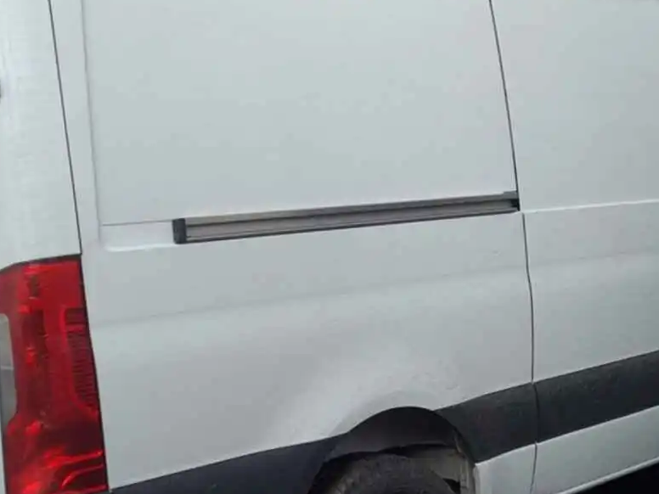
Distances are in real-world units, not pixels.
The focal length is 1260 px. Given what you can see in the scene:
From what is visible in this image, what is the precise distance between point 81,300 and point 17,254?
19 centimetres

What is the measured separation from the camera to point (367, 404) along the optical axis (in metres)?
3.73

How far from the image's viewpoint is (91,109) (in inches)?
125

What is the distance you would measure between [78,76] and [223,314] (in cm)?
72

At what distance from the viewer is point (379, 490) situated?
376cm

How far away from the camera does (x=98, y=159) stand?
3.17 m

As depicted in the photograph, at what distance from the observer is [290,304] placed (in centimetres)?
354

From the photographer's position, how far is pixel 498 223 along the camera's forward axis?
4210 mm

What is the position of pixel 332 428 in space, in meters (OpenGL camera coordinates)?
(0.01, -0.53, -3.62)

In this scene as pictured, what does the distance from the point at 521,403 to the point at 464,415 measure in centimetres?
30

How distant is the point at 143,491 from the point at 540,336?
5.62 ft

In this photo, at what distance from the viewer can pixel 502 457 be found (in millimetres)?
4242

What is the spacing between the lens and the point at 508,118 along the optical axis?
432cm

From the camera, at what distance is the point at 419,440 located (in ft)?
13.1

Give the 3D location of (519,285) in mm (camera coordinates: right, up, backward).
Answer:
(642, -133, -4271)

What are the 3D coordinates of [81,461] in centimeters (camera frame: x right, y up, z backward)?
(-61, -53, -308)
